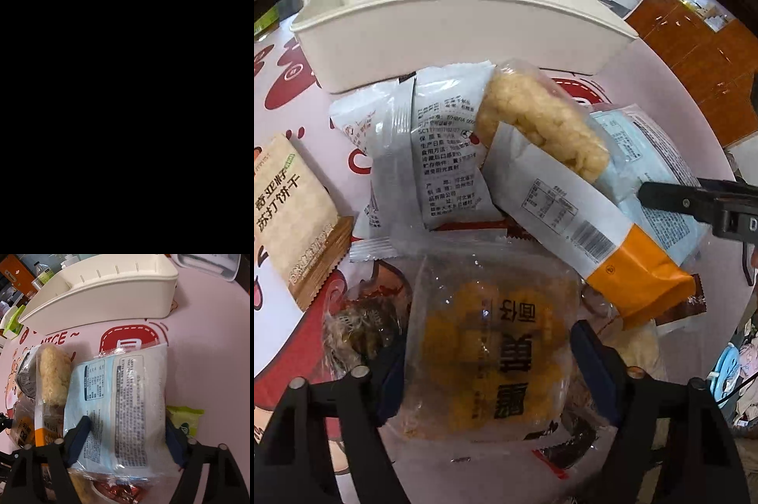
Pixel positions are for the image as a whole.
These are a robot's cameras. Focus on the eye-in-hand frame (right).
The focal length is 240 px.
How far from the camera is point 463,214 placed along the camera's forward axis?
10.4cm

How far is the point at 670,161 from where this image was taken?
0.490 feet

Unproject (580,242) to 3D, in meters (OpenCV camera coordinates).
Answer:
(0.036, -0.005, 0.112)

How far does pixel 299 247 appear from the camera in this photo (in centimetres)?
9.9

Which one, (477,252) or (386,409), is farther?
(477,252)

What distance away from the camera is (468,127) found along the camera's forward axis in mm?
92

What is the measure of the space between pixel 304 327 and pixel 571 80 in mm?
326

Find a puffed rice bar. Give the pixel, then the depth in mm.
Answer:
(559, 155), 116 mm

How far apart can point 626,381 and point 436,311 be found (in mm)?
75

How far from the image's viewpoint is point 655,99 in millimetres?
268

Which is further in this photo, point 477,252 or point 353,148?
point 353,148

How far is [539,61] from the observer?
7.15 inches

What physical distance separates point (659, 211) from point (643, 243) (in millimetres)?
48

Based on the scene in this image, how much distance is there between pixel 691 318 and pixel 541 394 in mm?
158

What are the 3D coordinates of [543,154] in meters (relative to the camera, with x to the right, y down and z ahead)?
(0.019, -0.050, 0.113)

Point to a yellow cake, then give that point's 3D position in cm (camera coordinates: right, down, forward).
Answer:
[493,349], at (-0.5, 3.9, 9.1)

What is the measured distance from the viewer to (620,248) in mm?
107

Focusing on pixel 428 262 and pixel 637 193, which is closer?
pixel 428 262

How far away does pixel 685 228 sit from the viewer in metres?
0.135

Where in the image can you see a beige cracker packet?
(291, 202)
